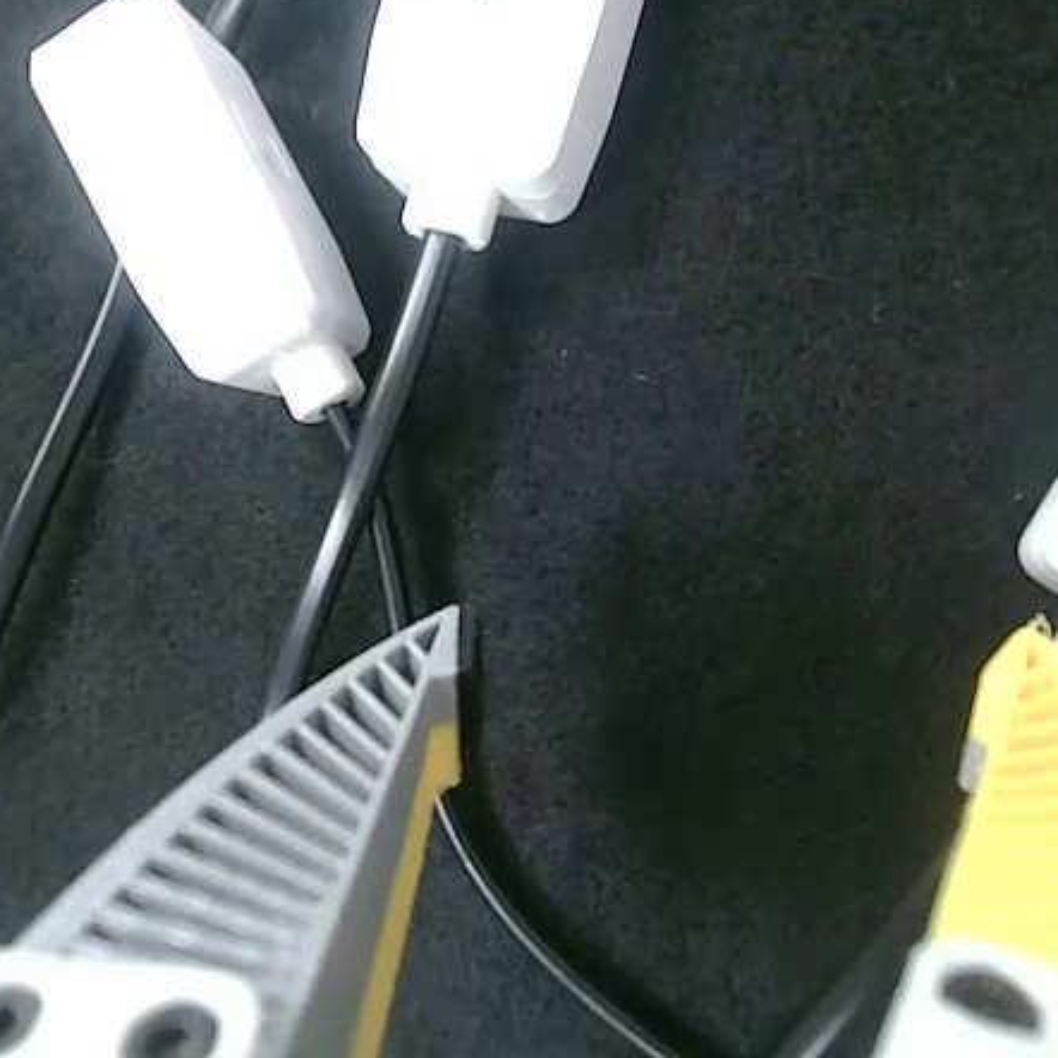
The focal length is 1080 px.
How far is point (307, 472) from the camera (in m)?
0.16
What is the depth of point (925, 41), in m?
0.14
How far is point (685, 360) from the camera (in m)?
0.15
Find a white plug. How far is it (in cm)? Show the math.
Location: (508, 15)
Edge pixels: (377, 28), (617, 94)
Span in the image = √((617 - 377)² + (94 - 28)²) = 249 px
Actual span ≈ 3.3 cm
Depth = focal length · actual span / span in the image = 1080 · 3.3 / 249 = 14.3 cm
